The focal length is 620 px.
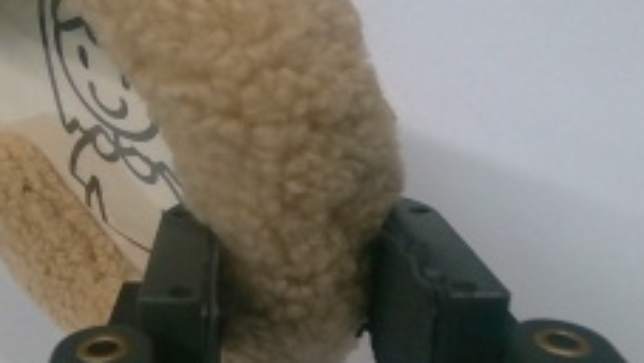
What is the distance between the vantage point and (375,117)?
85 mm

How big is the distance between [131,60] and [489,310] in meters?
0.05

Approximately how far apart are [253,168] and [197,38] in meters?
0.02

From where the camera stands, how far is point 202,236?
85mm

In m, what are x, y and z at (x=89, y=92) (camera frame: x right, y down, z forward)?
(-0.046, -0.018, 0.118)

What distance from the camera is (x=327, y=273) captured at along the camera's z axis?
0.09m

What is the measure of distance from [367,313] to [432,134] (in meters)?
0.11

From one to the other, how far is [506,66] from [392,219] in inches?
5.42

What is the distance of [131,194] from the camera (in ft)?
0.42

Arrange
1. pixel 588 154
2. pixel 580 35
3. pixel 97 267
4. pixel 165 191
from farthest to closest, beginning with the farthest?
pixel 580 35
pixel 588 154
pixel 97 267
pixel 165 191

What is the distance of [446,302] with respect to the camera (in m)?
0.07

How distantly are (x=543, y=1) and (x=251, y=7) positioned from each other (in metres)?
0.18

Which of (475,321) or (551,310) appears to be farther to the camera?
(551,310)

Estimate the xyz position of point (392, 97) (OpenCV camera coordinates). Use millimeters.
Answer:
(22, -27, 209)

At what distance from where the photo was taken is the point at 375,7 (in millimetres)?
238

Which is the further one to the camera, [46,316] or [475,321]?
[46,316]

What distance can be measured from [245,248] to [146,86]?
26mm

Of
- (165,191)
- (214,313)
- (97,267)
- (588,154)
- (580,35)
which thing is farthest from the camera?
(580,35)

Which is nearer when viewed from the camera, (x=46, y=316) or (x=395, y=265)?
(x=395, y=265)

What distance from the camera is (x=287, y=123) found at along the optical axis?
0.08 metres

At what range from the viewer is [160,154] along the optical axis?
0.364 ft

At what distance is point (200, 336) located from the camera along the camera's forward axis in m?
0.07

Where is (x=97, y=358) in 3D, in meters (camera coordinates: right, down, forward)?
(-0.024, 0.019, 0.064)
